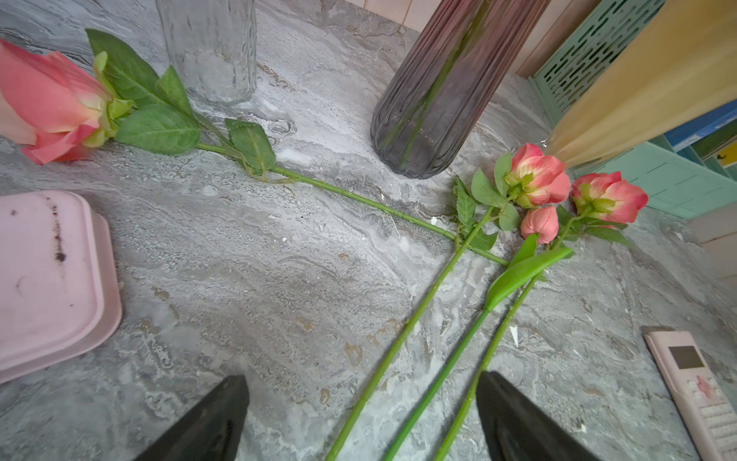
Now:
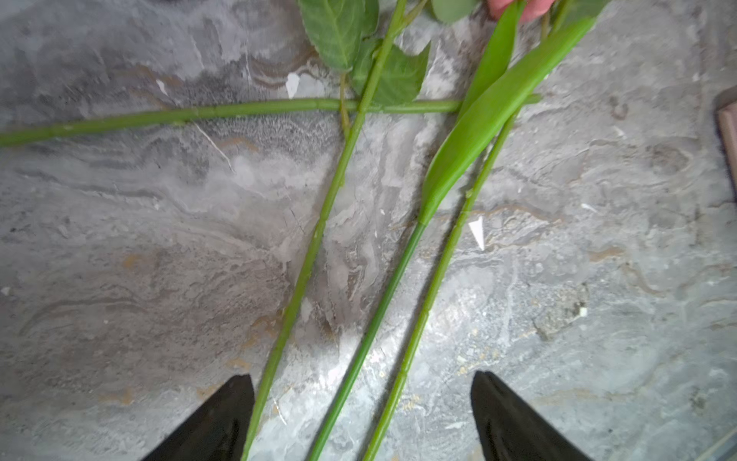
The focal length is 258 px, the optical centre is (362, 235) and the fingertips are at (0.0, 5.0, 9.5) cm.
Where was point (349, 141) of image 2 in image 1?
[458, 253]
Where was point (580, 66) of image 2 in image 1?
[564, 276]
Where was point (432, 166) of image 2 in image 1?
[493, 285]
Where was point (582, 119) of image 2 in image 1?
[568, 301]
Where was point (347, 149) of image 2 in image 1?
[456, 256]
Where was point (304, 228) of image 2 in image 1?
[425, 283]
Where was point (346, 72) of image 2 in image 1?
[462, 226]
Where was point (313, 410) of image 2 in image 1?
[406, 400]
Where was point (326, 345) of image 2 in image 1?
[423, 357]
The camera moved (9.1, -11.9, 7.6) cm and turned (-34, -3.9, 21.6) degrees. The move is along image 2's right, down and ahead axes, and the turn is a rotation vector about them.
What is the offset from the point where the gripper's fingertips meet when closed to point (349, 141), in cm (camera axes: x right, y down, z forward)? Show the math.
Same point in image 1: (458, 253)
Lens distortion: small
Without the rotation = (458, 253) rotated by (34, 3.9, -21.6) degrees = (467, 34)
Shift in x = 467 − 349 = 118 px
Pixels from centre = 467 − 362 = 105 px
Depth = (focal length × move right − pixels from centre × move ahead) / shift = (258 × 9.1 − 105 × 7.6) / 118 = (2347.8 − 798) / 118 = 1549.8 / 118 = 13.1 cm
Right of the camera ≈ -0.6 cm
Down from the camera ≈ -4.5 cm
Offset = (right, down, depth) − fingertips = (-0.6, -4.5, 13.1) − (0.0, 5.0, 9.5) = (-0.6, -9.5, 3.6) cm
Between the fingers? no
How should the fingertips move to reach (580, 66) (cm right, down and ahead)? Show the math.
Same point in image 1: (564, 276)
Lens distortion: small, but non-square pixels can throw off triangulation
Estimated depth ≈ 16.8 cm
Right of the camera ≈ 14.2 cm
Down from the camera ≈ -10.3 cm
Offset = (right, down, depth) − fingertips = (14.2, -10.3, 16.8) − (0.0, 5.0, 9.5) = (14.2, -15.3, 7.3) cm
Between the fingers? no
